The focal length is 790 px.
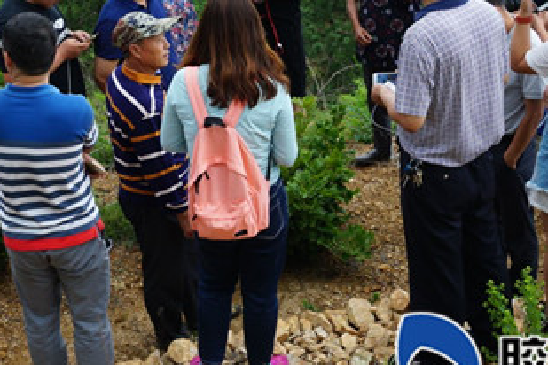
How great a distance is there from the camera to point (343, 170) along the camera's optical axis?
427 centimetres

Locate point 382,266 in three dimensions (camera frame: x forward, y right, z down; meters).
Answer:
(4.48, 0.60, 0.47)

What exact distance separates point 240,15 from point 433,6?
0.72m

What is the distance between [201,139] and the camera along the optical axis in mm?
2817

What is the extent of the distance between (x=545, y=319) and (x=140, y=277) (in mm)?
2098

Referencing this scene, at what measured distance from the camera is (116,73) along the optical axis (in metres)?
3.15

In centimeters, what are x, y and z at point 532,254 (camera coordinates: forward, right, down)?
(387, 123, 34)

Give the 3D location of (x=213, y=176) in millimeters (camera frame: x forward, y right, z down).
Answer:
(2827, -218, -23)

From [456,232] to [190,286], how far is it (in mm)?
1339

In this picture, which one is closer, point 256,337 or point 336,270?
point 256,337

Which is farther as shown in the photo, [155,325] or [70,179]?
[155,325]

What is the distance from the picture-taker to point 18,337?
3976mm

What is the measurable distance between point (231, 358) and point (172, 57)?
1.66m

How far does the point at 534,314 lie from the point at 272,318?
3.23ft

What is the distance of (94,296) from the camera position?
123 inches

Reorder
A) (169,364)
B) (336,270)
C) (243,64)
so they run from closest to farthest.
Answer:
(243,64)
(169,364)
(336,270)

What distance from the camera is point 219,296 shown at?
315 cm

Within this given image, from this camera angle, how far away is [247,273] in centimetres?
310

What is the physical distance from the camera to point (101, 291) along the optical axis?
124 inches

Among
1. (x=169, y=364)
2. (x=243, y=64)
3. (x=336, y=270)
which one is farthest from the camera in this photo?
(x=336, y=270)

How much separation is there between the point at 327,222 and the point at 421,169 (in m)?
1.20

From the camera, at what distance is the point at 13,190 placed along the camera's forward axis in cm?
289
